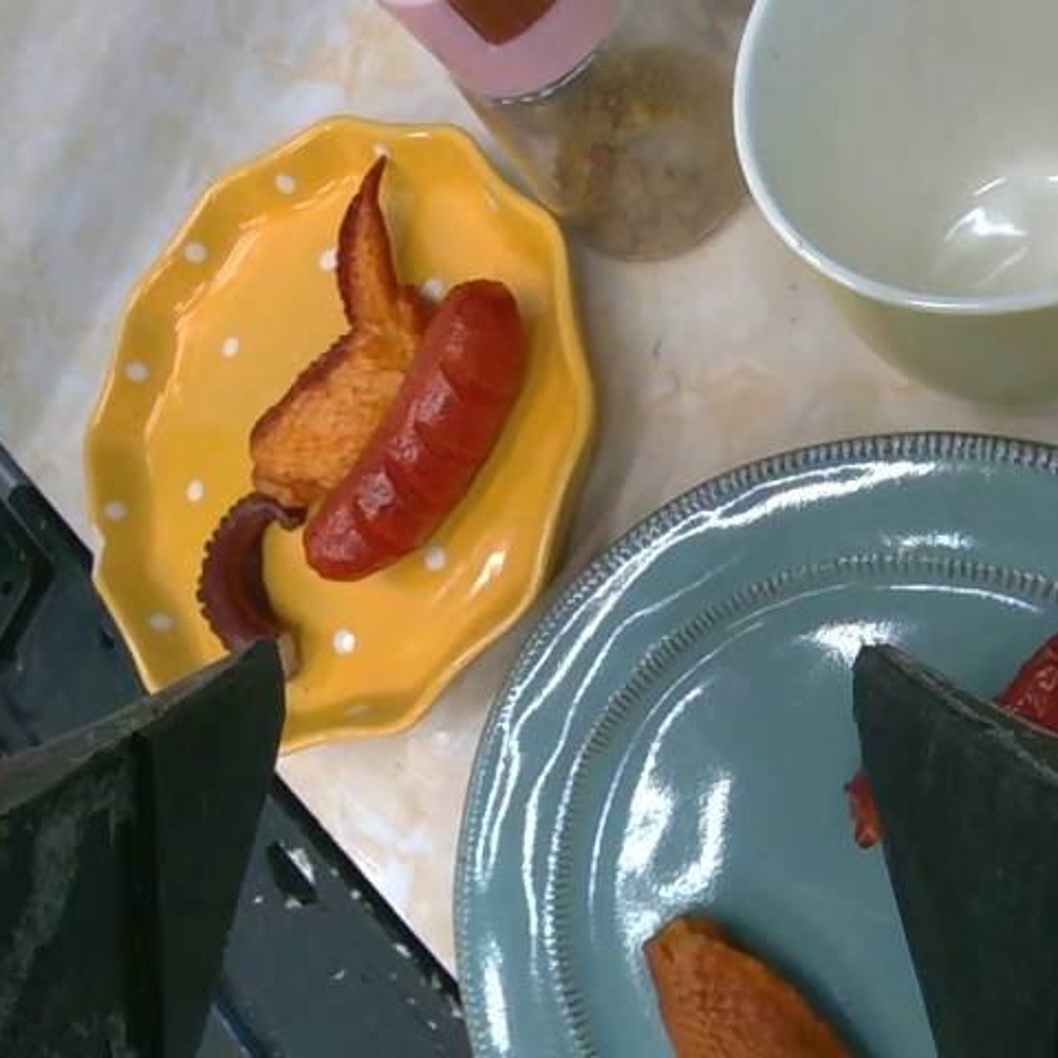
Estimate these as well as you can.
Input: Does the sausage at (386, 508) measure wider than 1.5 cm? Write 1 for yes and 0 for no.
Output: 1
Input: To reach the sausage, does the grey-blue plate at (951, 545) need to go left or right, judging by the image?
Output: left
